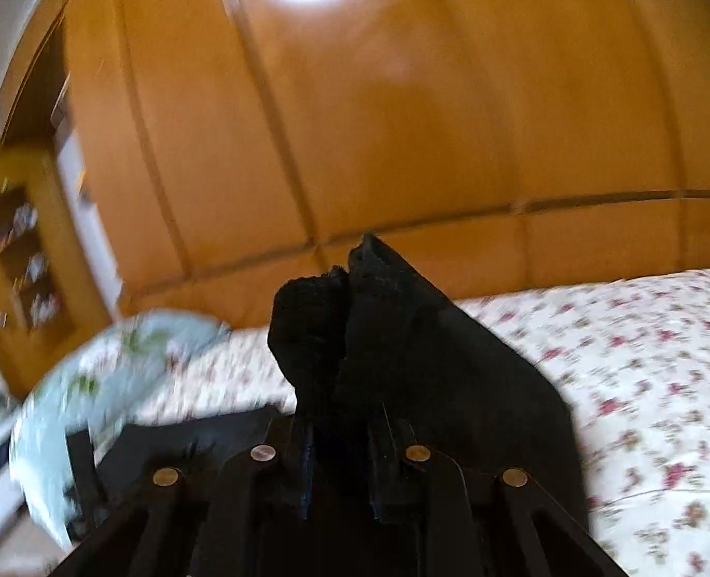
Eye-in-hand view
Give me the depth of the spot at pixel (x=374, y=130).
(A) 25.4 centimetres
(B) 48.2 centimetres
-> (B) 48.2 centimetres
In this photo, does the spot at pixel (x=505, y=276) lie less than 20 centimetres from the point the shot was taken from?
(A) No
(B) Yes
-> (A) No
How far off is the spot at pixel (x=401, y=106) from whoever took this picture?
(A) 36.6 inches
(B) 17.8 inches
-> (B) 17.8 inches
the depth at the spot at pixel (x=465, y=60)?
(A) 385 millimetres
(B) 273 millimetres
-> (A) 385 millimetres
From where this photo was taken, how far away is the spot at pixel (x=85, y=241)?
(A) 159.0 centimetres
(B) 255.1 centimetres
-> (A) 159.0 centimetres
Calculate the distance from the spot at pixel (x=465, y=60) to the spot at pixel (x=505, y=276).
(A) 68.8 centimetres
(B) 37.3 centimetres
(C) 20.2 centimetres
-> (B) 37.3 centimetres
